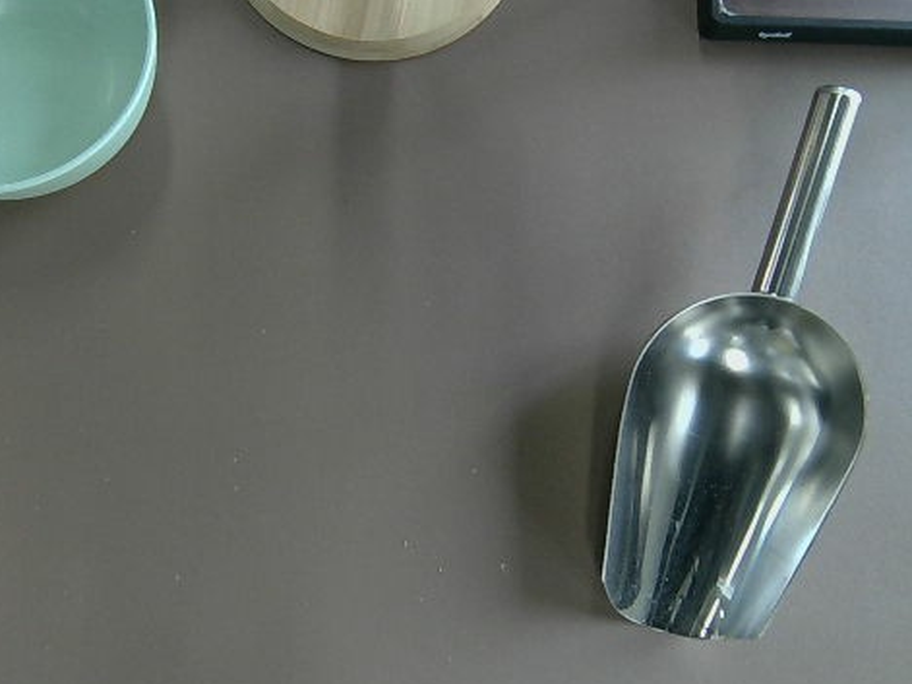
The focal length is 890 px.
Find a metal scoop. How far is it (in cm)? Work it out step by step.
Location: (738, 464)
Edges: (650, 341), (860, 379)
Span in pixels = √((860 - 650)² + (379 - 341)²) = 213 px
Real span ≈ 8.6 cm
Distance from the camera = focal length · real span / span in pixels = 890 · 8.6 / 213 = 35.9 cm
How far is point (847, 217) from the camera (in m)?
0.423
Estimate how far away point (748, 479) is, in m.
0.374
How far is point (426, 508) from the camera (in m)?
0.393
